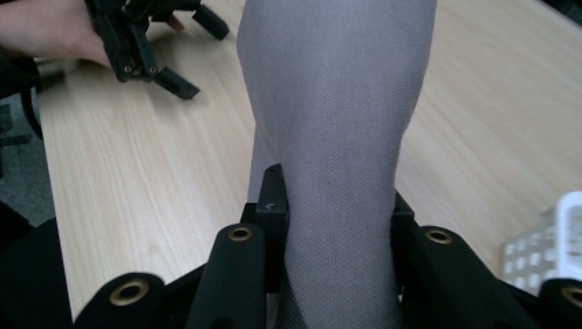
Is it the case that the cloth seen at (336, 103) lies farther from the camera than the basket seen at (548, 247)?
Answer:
Nope.
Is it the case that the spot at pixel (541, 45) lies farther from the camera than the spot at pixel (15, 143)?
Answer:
Nope.
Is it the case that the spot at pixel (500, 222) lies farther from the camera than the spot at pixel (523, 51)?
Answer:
Nope.
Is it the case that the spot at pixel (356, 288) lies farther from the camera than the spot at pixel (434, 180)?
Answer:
Nope.
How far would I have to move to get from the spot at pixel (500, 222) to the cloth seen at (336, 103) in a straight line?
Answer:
Roughly 251 mm.
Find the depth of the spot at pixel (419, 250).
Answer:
Roughly 65 mm.
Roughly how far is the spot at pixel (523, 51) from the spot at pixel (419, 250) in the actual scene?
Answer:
Roughly 394 mm.
